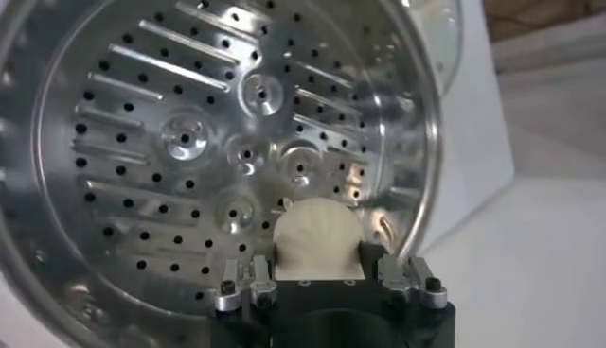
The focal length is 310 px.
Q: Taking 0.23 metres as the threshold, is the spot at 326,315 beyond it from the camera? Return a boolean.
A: False
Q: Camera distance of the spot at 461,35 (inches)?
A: The depth is 21.9 inches.
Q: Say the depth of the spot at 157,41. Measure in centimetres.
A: The camera is 22.9 centimetres from the spot at 157,41.
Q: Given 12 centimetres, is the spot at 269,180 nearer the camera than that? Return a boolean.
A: False
